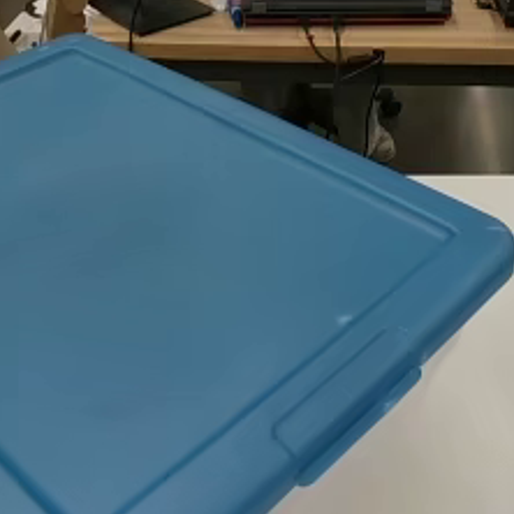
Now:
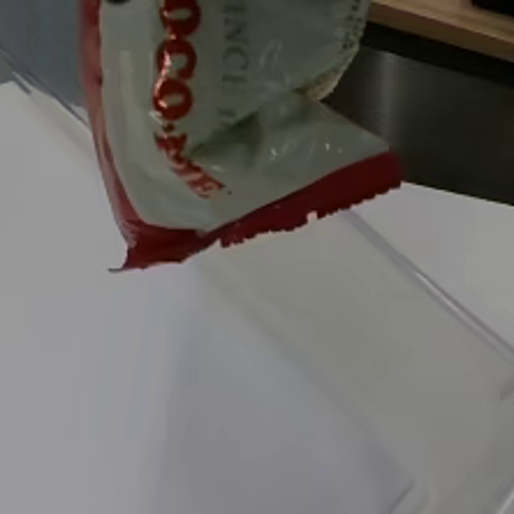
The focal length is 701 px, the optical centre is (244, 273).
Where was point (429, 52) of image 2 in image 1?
[475, 76]
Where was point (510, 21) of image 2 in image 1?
out of view
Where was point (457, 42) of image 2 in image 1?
[498, 62]
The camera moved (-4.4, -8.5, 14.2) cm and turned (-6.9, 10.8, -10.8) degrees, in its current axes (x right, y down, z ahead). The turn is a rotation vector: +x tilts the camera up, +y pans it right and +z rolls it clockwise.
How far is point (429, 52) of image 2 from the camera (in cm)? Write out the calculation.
In image 1: (475, 76)
Lens distortion: small
Corrected for the turn = (475, 76) rotated by (6.9, -10.8, 10.8) degrees = (382, 28)
Shift in x = 382 - 429 = -47 px
Pixels from centre = 382 - 244 = 138 px
Depth = (focal length * move right - pixels from centre * move ahead) / shift = (701 * (-4.4) - 138 * 14.2) / (-47) = (-3084.4 - 1959.6) / (-47) = -5044 / (-47) = 107.3 cm
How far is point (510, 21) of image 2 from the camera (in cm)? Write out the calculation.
In image 1: out of view, so can't triangulate
Depth ≈ 106.0 cm
